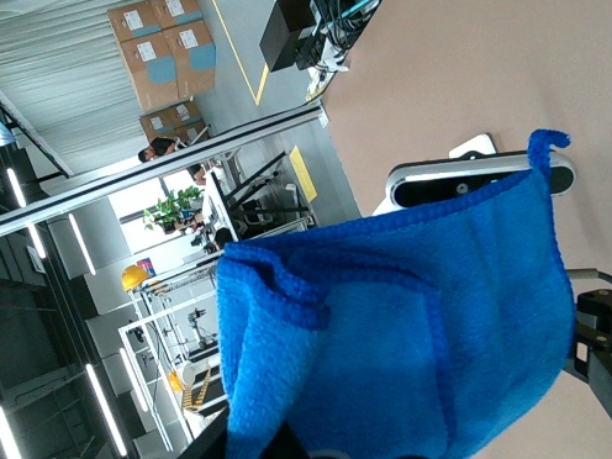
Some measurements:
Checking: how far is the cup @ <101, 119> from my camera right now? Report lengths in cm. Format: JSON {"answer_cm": null}
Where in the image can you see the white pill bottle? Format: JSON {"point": null}
